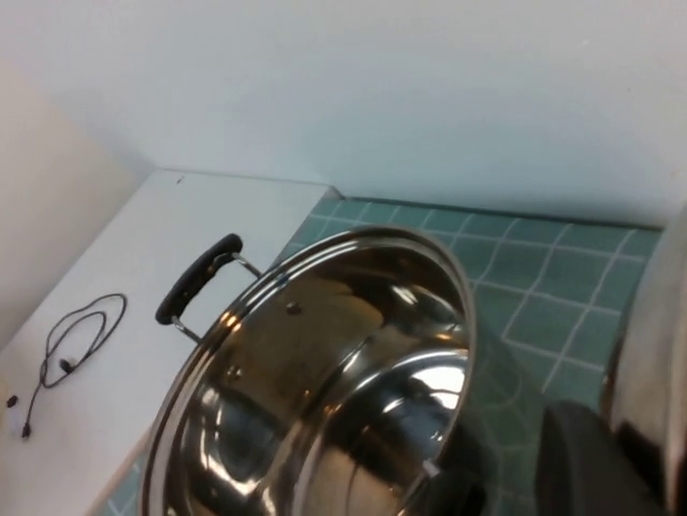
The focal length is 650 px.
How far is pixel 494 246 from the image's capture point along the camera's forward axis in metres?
0.540

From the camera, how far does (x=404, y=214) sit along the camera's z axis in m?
0.647

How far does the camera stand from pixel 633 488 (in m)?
0.085

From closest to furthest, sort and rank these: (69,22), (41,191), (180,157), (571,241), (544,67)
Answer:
1. (544,67)
2. (571,241)
3. (69,22)
4. (180,157)
5. (41,191)

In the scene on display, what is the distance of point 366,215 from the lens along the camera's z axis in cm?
68.8

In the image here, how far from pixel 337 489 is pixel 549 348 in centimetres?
17.4

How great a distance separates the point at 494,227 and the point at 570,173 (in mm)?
91

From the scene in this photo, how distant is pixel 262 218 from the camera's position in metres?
0.821

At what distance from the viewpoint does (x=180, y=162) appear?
2.962 ft

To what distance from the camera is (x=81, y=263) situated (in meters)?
1.112

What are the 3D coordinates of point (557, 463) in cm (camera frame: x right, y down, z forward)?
(3.4, 3.0, 10.2)

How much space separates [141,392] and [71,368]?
19.8cm

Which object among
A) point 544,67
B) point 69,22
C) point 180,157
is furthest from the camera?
point 180,157

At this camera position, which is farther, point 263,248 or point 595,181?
point 263,248

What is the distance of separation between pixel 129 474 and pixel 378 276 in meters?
0.377

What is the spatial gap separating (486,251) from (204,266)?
0.231 metres

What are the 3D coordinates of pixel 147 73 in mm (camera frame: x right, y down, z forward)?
(-216, -221, 730)

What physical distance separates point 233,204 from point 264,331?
45.8 centimetres

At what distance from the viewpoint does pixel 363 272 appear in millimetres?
448

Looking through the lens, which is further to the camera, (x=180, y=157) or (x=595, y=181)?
(x=180, y=157)

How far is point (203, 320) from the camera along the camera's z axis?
0.750 m

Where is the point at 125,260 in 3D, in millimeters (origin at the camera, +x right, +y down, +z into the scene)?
(-333, -17, 1005)

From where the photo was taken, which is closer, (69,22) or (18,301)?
(69,22)
